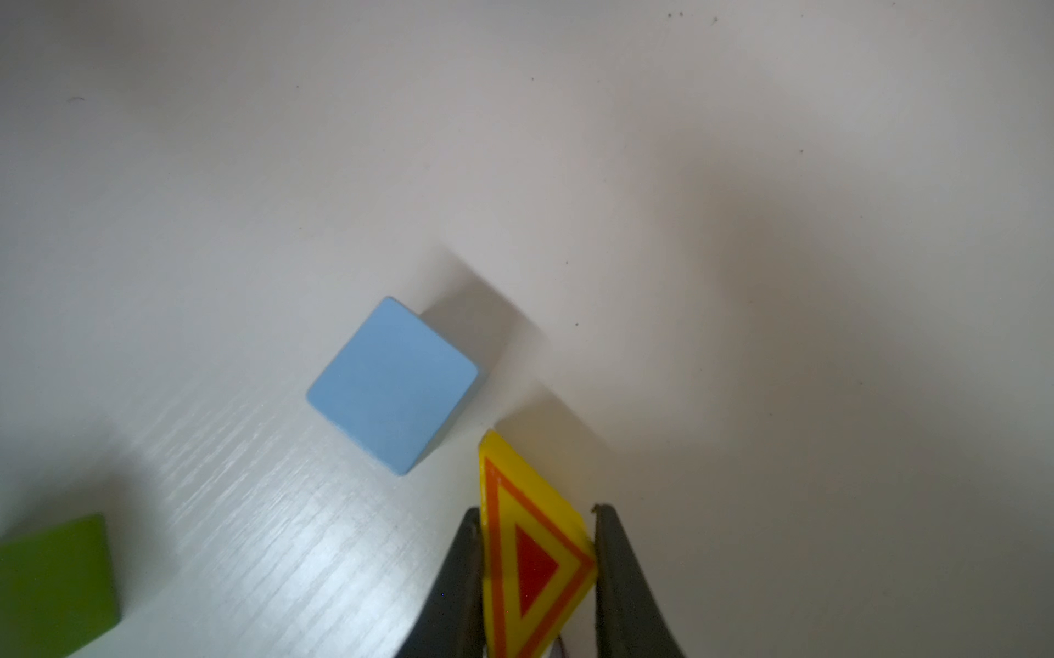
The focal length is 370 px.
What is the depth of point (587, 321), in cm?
12.4
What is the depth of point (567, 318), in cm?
12.3
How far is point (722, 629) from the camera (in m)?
0.12
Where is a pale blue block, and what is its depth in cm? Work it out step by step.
Position in the image: (390, 391)
Edge pixels: (345, 345), (445, 428)
Size in the image = √((445 − 345)² + (428 − 345)²) = 130 px
Physical size ≈ 3.2 cm
Distance = focal length × physical size / size in the image = 370 × 3.2 / 130 = 9.1 cm
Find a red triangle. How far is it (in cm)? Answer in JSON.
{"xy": [536, 567], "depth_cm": 7.2}
